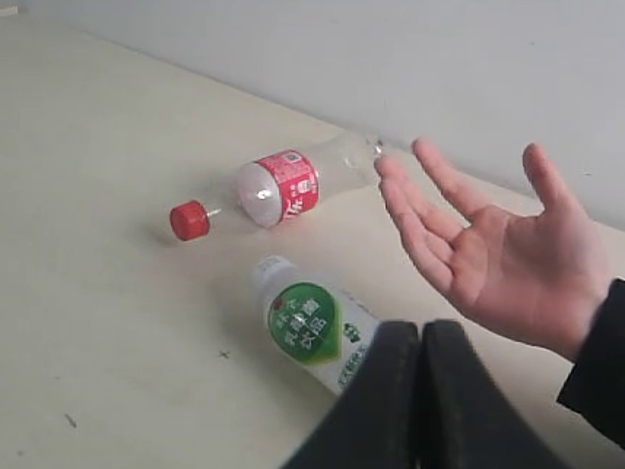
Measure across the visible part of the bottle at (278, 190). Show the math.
Real span ≈ 5.7 cm
Edges: (264, 157), (290, 216)
Apparent span = √((290 - 264)² + (216 - 157)²) = 64 px
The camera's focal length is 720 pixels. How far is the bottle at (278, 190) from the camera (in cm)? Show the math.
Distance = focal length × real span / apparent span = 720 × 5.7 / 64 = 64.1 cm
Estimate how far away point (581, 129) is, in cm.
73.1
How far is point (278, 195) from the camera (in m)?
0.63
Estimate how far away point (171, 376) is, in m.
0.50
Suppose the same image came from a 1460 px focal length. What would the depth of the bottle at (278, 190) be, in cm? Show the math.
Distance = focal length × real span / apparent span = 1460 × 5.7 / 64 = 130.0 cm
